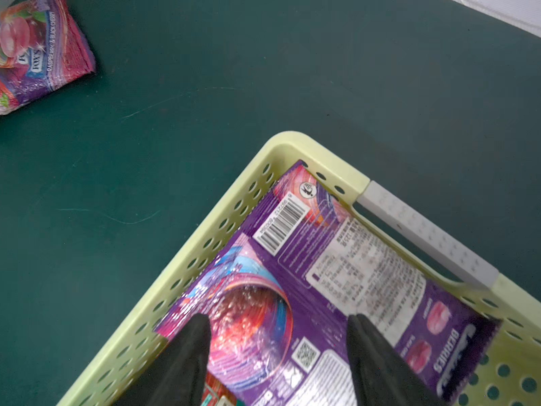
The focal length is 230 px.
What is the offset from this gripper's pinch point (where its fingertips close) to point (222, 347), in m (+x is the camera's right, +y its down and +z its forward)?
(-0.030, 0.029, 0.037)

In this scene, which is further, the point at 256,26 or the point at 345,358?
the point at 256,26

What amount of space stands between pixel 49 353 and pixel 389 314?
0.939 ft

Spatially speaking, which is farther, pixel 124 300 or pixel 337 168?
pixel 124 300

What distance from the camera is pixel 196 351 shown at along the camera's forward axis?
8.3cm

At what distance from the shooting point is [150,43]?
0.930 ft

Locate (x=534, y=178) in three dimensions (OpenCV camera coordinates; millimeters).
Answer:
(255, -22, 215)

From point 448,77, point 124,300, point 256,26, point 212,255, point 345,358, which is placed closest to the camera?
point 345,358

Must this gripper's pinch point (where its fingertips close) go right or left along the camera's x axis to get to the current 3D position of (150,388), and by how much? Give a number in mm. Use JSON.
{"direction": "left", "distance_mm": 36}

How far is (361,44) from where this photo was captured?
265mm

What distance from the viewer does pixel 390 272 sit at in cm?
14.4

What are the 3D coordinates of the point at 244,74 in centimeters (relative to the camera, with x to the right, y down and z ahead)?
(-3.0, -14.1, 26.5)

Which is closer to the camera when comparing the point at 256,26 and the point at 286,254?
the point at 286,254

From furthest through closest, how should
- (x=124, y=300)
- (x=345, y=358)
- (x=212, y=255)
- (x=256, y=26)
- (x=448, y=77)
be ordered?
(x=256, y=26) → (x=448, y=77) → (x=124, y=300) → (x=212, y=255) → (x=345, y=358)

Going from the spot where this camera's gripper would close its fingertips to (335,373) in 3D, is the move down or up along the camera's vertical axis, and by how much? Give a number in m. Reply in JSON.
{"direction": "down", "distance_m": 0.042}

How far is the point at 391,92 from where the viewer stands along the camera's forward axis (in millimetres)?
247

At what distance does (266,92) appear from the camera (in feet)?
0.846

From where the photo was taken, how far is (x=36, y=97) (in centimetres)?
26.0

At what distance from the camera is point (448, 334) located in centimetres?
13.4

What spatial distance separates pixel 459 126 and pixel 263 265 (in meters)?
0.246

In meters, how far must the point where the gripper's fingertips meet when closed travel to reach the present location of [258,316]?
0.043

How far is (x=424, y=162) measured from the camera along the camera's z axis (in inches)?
8.89

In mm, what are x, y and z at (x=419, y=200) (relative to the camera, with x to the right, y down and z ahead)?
(143, -2, 217)

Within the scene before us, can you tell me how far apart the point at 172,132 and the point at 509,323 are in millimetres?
309

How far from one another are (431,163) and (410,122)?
46 mm

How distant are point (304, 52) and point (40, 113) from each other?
319mm

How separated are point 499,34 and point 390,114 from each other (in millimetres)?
166
